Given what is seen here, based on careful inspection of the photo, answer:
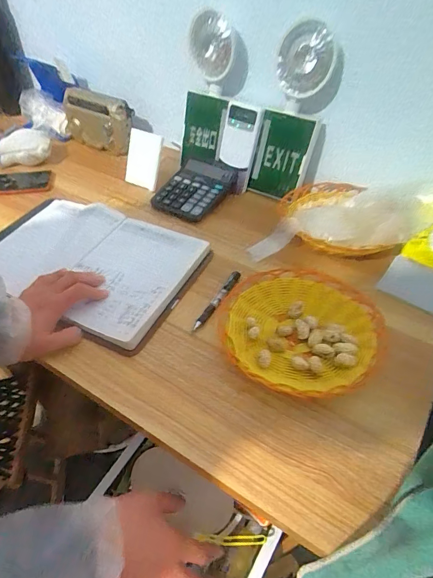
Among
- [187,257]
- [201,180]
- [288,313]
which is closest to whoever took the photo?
[288,313]

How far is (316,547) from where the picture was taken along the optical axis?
315mm

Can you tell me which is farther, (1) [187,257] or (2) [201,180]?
(2) [201,180]

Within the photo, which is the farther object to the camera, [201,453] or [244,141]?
[244,141]

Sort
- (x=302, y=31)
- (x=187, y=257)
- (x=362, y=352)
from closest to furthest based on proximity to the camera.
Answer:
(x=362, y=352) < (x=187, y=257) < (x=302, y=31)

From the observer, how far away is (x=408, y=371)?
1.545ft

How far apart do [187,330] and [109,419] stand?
0.508 m

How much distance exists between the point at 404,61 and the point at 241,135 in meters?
0.255

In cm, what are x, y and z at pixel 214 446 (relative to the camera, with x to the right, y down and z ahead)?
(-0.3, 18.1, 38.0)

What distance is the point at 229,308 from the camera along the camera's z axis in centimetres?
50.6

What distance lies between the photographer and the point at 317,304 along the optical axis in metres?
0.535

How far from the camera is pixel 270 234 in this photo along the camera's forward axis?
0.653 meters

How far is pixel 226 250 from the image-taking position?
64.6 centimetres

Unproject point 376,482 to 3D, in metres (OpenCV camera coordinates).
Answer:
(0.170, 0.209, 0.367)

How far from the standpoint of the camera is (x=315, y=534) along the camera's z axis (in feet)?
1.054

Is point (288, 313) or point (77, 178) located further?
point (77, 178)

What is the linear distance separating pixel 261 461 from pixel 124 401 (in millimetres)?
178

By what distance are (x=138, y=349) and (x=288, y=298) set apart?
23.1 centimetres

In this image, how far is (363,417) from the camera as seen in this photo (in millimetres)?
420

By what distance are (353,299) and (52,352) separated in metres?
0.426

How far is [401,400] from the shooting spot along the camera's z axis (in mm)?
442

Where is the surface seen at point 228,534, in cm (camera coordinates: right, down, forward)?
(1.8, 34.1, 44.2)

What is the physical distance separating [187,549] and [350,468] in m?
0.199
